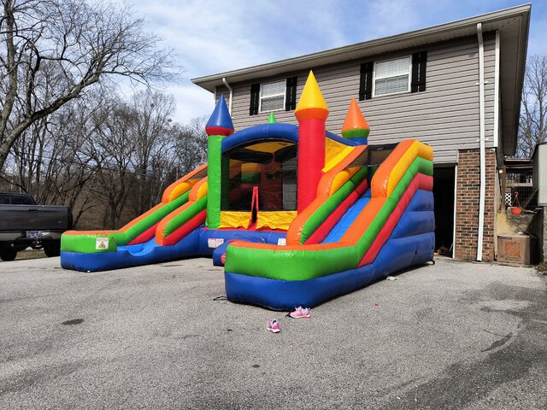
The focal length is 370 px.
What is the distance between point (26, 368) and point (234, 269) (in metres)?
2.27

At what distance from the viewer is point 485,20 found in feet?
28.9

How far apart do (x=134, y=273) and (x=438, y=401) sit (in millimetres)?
5711

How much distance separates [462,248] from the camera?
30.5 ft

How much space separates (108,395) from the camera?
2.25 m

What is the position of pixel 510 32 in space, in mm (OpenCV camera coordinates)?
(5853, -4250, 9078)

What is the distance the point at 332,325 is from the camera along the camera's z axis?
146 inches

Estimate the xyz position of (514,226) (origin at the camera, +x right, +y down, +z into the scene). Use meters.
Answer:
(6.70, 0.60, 10.21)

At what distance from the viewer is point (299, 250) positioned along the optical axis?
418cm

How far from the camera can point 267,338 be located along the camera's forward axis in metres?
3.32

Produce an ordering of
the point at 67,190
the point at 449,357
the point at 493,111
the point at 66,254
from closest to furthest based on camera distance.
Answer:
the point at 449,357, the point at 66,254, the point at 493,111, the point at 67,190

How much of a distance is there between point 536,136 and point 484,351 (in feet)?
101

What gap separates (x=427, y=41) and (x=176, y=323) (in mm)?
9803

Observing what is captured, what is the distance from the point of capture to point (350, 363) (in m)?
2.78

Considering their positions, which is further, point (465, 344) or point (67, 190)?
point (67, 190)

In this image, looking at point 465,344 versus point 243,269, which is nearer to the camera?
point 465,344

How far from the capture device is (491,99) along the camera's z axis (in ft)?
29.8

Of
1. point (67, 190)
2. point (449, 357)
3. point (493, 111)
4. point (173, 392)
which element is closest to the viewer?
point (173, 392)

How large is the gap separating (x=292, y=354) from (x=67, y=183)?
2543cm

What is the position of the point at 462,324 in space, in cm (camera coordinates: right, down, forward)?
(194, 122, 376)

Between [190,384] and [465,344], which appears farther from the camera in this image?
[465,344]

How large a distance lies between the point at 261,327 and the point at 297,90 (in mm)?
10065

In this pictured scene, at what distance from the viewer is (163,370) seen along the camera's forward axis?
2621 mm
